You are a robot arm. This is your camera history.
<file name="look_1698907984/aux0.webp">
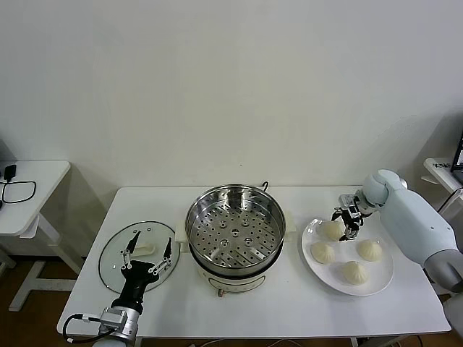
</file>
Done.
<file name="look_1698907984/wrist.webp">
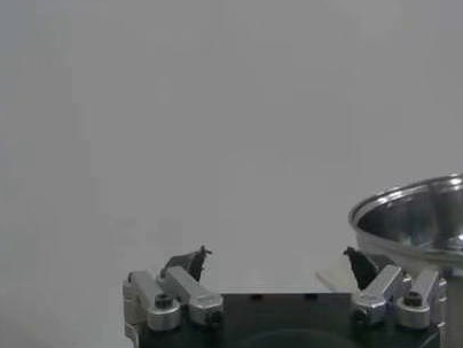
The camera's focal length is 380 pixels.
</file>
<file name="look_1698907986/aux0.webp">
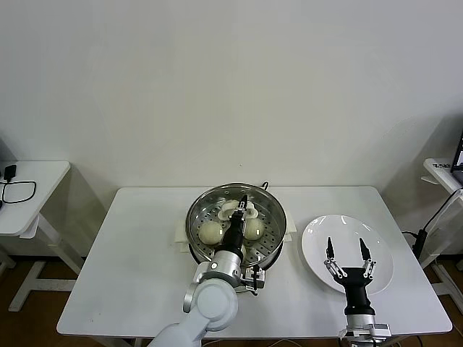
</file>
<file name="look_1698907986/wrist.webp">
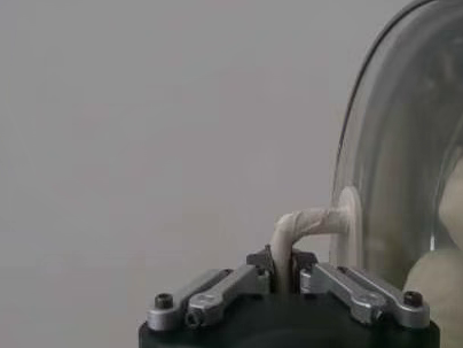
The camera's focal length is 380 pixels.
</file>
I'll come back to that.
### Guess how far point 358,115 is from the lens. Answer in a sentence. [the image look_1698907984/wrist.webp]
The estimated depth of point 358,115 from the camera is 618 mm.

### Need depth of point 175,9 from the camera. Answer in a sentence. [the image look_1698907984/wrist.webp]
Point 175,9 sits 593 mm from the camera.

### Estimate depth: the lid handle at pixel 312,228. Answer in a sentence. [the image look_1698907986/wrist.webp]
The camera is separated from the lid handle at pixel 312,228 by 223 mm.

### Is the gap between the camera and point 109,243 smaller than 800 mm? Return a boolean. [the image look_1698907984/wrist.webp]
True

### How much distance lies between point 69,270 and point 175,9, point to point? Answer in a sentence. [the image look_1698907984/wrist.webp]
The Euclidean distance from point 69,270 to point 175,9 measures 458 mm.

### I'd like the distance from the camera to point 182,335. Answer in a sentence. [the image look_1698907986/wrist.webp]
Point 182,335 sits 144 mm from the camera.

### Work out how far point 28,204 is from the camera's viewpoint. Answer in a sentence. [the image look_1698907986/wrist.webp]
The camera depth at point 28,204 is 520 mm.

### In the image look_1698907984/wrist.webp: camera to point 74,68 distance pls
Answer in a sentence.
Relative to the camera, point 74,68 sits at a depth of 604 mm.

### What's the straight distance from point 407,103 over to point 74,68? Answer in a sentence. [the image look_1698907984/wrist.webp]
The direct distance between point 407,103 and point 74,68 works out to 545 mm.

